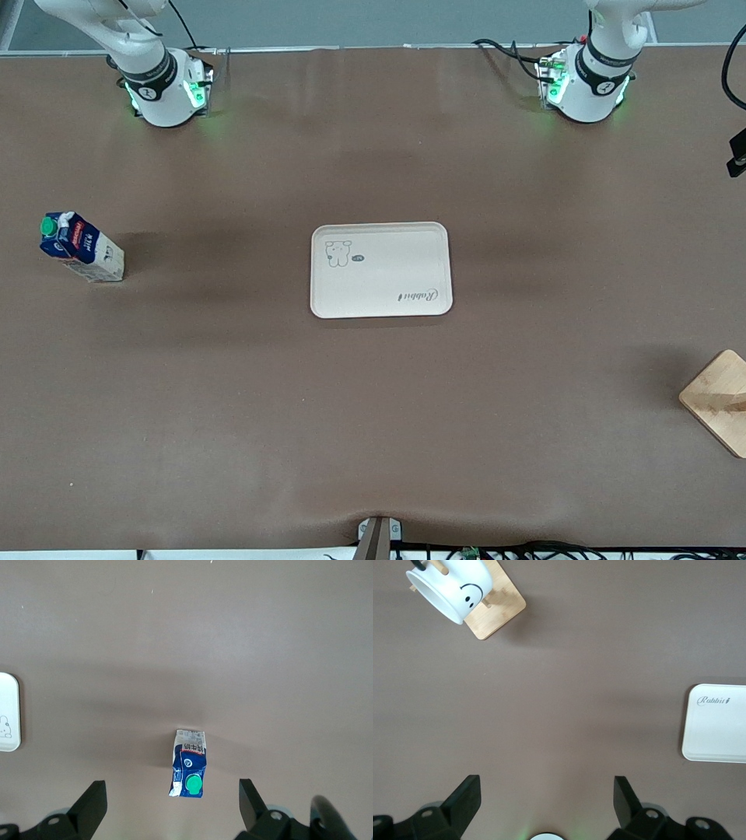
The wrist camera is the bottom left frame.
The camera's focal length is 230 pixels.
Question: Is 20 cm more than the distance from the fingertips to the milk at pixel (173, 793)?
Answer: nope

